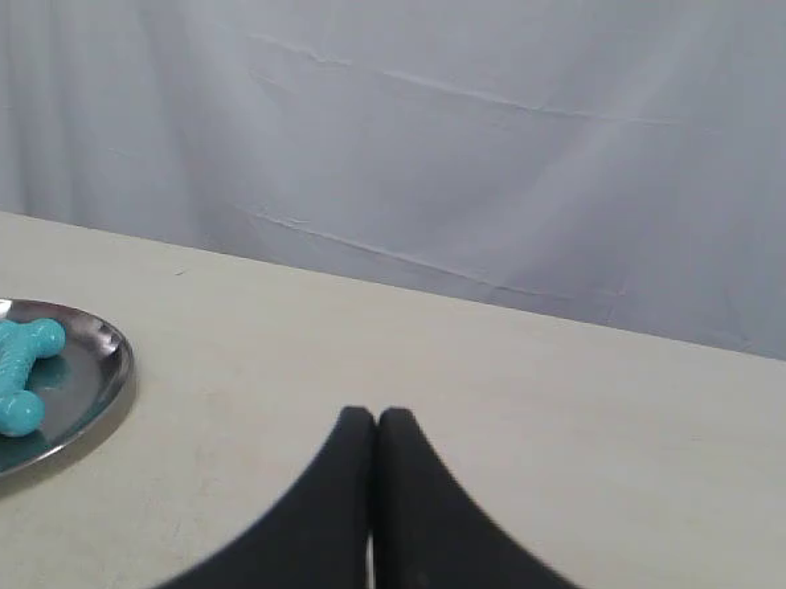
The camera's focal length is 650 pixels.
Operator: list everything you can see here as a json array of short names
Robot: ["teal bone-shaped object", "dark metal plate", "table", "grey fabric backdrop", "black gripper fingers"]
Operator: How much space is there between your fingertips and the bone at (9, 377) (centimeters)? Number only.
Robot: 42.7
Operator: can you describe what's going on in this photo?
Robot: a mostly empty pale tabletop stretches across the view, with a pale grey fabric sheet hanging behind it. at the left edge, partly cut off, there's a dark round metal plate with a teal bone-shaped object on it. the dark tips of a gripper poke in from the bottom, and they don't seem to be holding anything.
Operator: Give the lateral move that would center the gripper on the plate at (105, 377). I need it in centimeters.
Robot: left 19.4
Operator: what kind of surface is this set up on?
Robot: a pale, light wood-coloured tabletop
